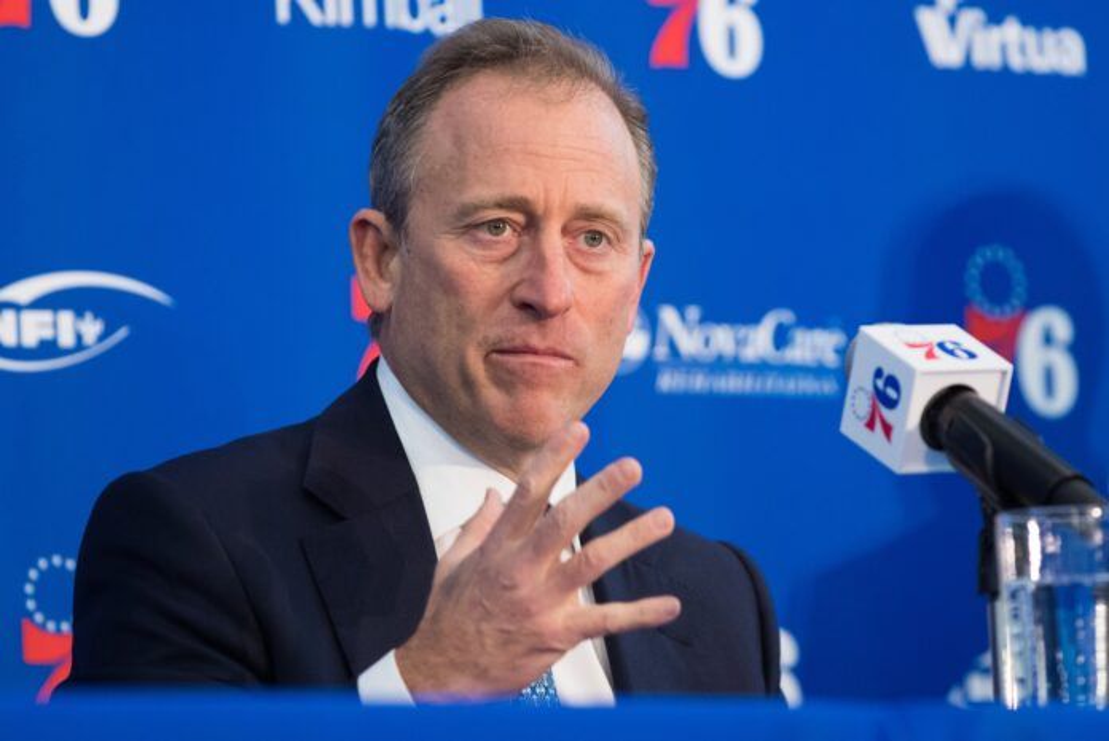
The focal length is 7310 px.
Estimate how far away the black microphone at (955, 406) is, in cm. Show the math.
Edges: (842, 406), (1105, 501)
Actual size parallel to the image plane ≈ 15.2 cm
Size in pixels = √((1105 - 842)² + (501 - 406)²) = 280 px
Distance = focal length × actual size / size in pixels = 7310 × 15.2 / 280 = 396.8 cm
